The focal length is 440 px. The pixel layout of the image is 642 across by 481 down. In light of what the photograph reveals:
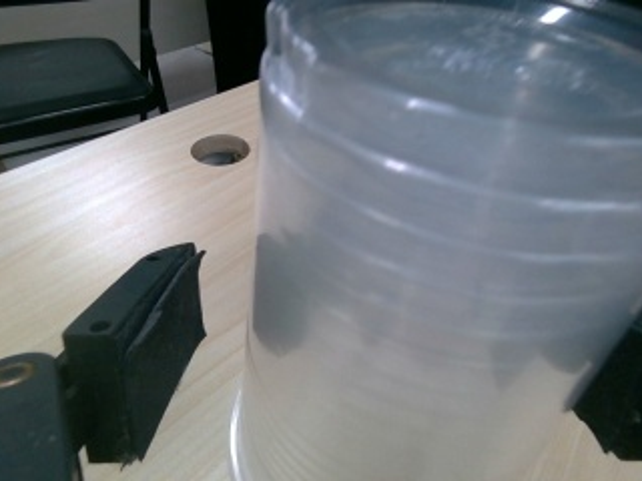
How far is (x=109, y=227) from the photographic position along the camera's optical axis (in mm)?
290

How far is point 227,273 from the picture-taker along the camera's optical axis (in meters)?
0.27

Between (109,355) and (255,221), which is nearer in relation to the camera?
(109,355)

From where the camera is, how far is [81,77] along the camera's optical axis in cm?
94.8

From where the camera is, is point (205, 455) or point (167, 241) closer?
point (205, 455)

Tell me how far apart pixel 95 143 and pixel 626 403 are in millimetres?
394

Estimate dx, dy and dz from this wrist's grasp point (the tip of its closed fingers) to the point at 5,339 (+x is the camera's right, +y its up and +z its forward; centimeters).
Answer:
(-17.3, -4.4, 11.0)

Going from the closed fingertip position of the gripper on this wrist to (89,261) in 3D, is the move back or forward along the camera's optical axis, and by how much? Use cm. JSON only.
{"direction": "forward", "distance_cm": 15.4}

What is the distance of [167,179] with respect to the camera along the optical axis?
33.5cm

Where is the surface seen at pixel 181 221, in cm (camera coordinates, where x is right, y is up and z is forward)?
(-9.7, 1.3, 30.1)

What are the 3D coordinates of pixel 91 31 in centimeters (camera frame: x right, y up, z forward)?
(-64.7, 59.1, 121.0)

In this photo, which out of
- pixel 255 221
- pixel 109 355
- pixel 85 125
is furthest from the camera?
pixel 85 125

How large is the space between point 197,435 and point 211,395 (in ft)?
0.07

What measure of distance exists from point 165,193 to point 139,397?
0.28m

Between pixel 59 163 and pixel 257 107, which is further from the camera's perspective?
pixel 257 107

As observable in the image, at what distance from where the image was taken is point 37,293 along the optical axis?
0.25m

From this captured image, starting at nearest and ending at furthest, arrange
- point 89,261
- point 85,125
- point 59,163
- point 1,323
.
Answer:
point 1,323 < point 89,261 < point 59,163 < point 85,125

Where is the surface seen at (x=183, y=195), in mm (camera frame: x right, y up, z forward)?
(-102, 33, 321)

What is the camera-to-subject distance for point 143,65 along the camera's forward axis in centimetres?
100.6

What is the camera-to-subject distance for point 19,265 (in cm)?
26.0

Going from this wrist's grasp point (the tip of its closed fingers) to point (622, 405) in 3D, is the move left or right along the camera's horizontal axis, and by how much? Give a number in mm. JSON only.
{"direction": "right", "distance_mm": 40}

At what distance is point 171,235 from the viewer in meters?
0.29

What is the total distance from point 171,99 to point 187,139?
4.423ft

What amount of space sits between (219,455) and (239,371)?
42 mm

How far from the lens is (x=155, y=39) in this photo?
1.46 meters

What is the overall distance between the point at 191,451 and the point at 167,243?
138 millimetres

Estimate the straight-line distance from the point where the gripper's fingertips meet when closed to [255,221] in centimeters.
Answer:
20.2
